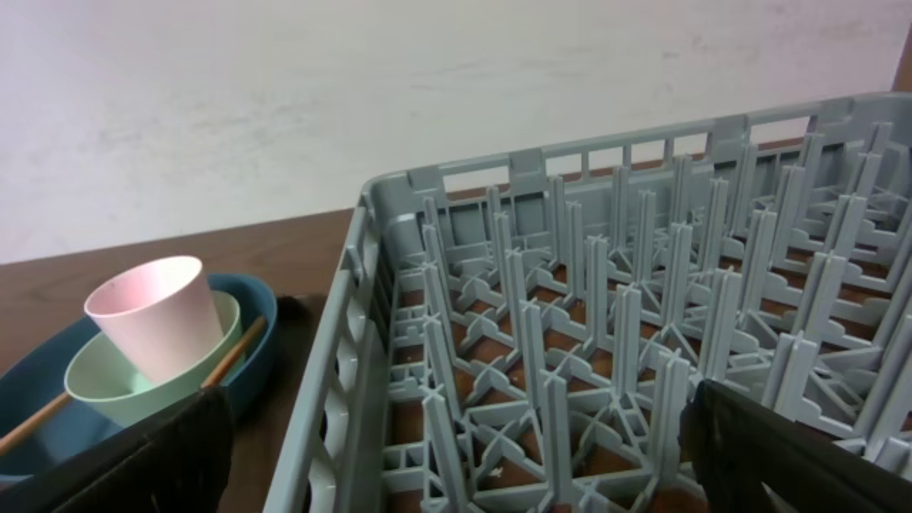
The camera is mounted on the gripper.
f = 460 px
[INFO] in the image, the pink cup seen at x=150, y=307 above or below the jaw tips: above
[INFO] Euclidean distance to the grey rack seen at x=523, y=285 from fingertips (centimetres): 20.9
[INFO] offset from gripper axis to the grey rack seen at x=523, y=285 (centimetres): right 4.5; down 7.1
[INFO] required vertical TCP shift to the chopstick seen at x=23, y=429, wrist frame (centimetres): down 14.5
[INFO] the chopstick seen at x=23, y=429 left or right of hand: left
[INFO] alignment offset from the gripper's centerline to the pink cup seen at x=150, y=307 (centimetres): left 20.0; down 8.6
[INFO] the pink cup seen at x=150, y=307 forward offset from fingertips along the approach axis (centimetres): 18.8
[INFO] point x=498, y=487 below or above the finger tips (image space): below
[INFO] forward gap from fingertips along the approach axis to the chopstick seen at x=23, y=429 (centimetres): 13.9
